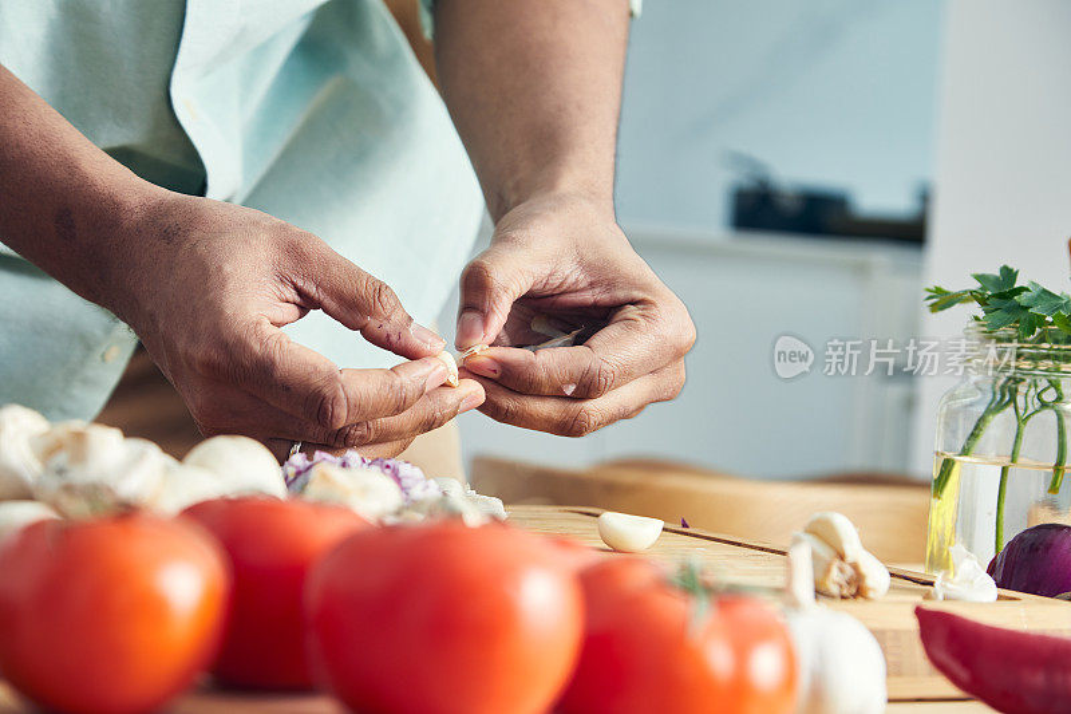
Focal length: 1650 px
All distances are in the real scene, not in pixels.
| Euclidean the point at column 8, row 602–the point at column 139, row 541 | 46 mm |
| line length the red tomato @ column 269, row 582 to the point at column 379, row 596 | 55 mm |
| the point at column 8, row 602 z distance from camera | 516 mm |
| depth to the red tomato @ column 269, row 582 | 550 mm |
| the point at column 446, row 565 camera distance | 511 mm |
